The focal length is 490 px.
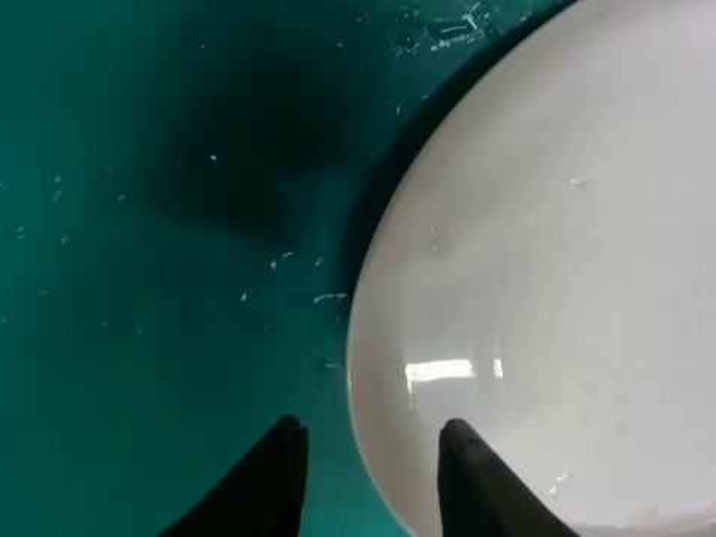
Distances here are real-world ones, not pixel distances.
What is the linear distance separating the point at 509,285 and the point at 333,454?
0.249 feet

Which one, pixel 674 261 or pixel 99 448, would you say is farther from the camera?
pixel 99 448

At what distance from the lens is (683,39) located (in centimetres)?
10.7

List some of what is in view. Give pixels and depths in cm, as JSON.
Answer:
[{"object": "turquoise tray", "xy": [75, 224], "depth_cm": 12.4}, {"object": "white plate", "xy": [610, 224], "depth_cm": 12.2}]

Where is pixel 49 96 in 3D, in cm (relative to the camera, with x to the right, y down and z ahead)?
(-7.1, -4.0, 11.3)

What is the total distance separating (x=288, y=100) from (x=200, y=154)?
0.025 m

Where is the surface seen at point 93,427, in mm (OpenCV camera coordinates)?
(-79, 47, 146)

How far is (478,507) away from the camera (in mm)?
65

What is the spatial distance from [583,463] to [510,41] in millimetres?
126

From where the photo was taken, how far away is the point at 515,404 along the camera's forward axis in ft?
0.460

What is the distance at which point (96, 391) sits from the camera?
5.55 inches

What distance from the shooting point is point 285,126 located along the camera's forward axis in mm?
116

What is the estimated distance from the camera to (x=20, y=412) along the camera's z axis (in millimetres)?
143

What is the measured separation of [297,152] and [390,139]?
0.023m

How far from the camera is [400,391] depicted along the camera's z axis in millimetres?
137

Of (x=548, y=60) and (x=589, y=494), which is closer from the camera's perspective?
(x=548, y=60)

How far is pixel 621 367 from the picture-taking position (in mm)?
137

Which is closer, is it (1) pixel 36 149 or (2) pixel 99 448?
(1) pixel 36 149
